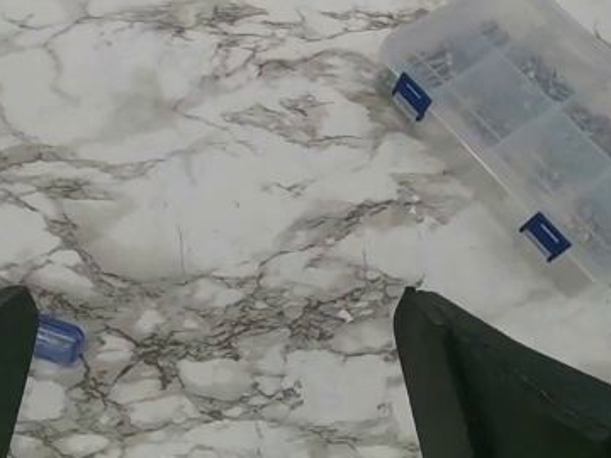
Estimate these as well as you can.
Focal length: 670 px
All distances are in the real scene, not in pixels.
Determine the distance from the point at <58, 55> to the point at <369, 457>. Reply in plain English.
Roughly 31.9 cm.
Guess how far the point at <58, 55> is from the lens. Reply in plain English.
The camera is 43.2 cm from the point at <58, 55>.
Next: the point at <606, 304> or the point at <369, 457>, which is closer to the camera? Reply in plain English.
Closer: the point at <369, 457>
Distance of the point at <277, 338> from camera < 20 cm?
no
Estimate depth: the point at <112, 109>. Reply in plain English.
42.1 cm or so.
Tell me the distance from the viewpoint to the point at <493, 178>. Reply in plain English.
It's roughly 42.0 cm from the lens.
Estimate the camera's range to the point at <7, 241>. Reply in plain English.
Looks like 36.9 cm.
